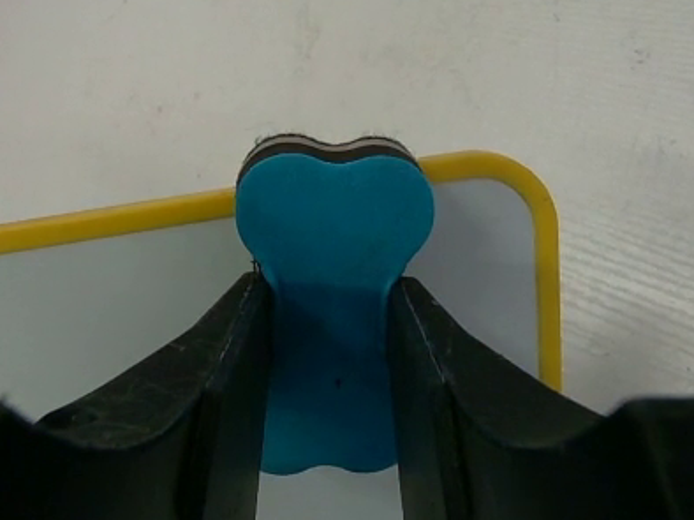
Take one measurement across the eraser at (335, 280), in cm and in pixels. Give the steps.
Physical span ≈ 6.8 cm
Endpoints: (335, 147), (335, 466)
Span in pixels = 466 - 147 = 319 px
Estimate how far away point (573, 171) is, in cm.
27.2
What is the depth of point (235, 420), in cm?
9.7
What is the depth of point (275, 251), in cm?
13.6
